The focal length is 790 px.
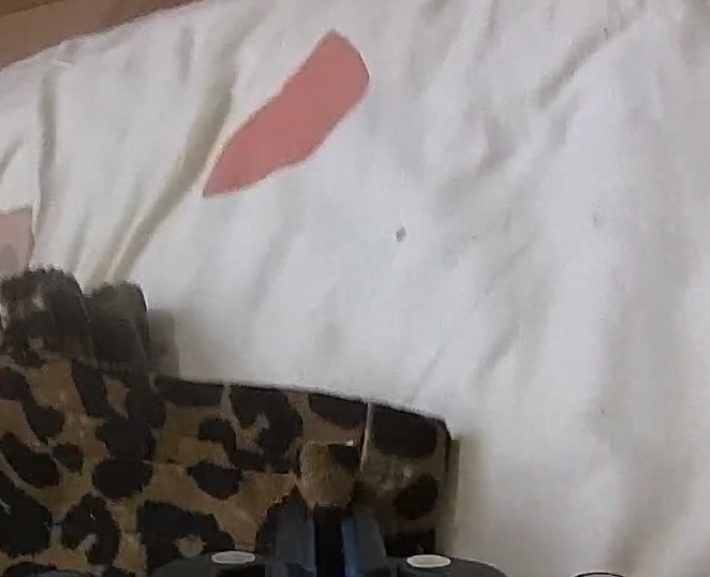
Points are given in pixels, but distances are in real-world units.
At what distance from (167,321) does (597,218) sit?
15.0cm

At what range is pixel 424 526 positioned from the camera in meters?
0.180

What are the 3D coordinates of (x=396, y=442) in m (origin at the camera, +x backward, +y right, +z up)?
(-0.176, 0.009, -0.034)

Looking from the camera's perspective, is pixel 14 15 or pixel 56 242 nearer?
pixel 56 242

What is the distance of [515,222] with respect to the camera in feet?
0.747

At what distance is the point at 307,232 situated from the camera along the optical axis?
268 mm

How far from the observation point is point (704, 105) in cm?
21.3

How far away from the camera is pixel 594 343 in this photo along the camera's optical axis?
196mm

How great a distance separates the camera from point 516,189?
0.234 metres

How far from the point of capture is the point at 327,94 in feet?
0.983

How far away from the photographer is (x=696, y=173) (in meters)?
0.205

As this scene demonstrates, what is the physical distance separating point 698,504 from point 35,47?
20.60 inches

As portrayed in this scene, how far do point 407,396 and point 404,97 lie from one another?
0.377 ft

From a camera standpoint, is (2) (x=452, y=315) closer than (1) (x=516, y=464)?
No

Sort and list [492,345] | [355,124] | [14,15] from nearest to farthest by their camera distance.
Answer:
[492,345] → [355,124] → [14,15]

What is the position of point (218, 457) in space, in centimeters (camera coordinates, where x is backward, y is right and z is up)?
(-17.9, -3.1, -3.9)

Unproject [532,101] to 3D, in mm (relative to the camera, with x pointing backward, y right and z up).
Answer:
(-247, 57, 60)

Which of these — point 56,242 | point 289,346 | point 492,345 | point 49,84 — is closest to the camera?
point 492,345

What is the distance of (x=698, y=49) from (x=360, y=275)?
0.127 m

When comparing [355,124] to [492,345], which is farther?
[355,124]

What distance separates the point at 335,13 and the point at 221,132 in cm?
7.0

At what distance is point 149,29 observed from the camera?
40.7 cm
